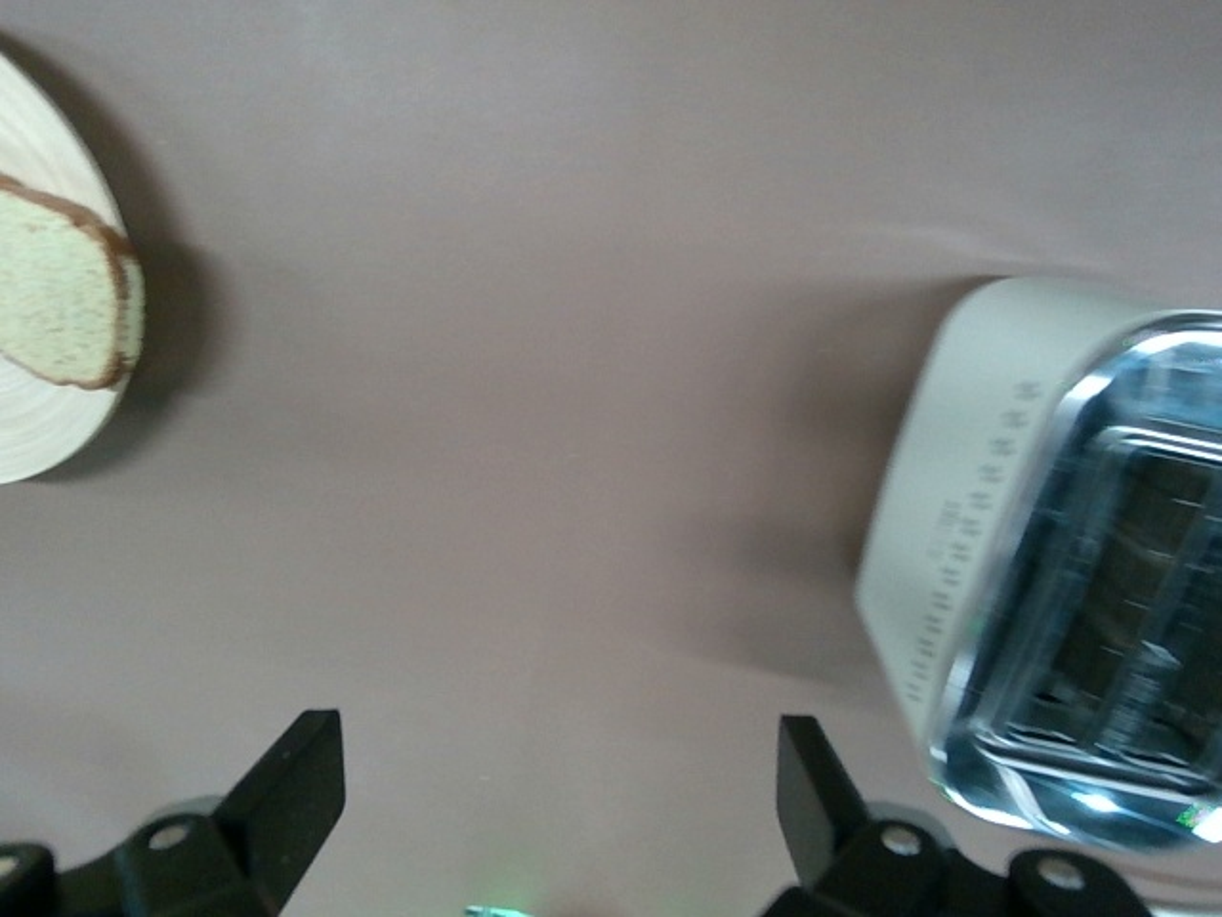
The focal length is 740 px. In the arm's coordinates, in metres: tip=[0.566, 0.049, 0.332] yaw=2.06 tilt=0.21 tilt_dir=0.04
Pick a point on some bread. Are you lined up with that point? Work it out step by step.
Bread: pixel (69, 272)
Where the gripper would land: (641, 398)
Offset right in the picture ≈ -0.331 m
Offset up in the picture ≈ 0.085 m
Picture right, in the arm's axes = (cos(yaw), sin(yaw)) = (cos(2.06), sin(2.06)) = (-0.470, 0.883)
Picture up, in the arm's axes = (-sin(yaw), cos(yaw)) = (-0.883, -0.470)
Move = offset right × picture right + offset up × picture up = -0.331 × (-0.470, 0.883) + 0.085 × (-0.883, -0.470) = (0.081, -0.332) m
Target = tip + move = (0.566, 0.049) + (0.081, -0.332) = (0.647, -0.283) m
Distance to move = √(0.081² + (-0.332)²) = 0.342 m
Lined up (within 0.02 m)? 0.342 ≥ 0.02, so no
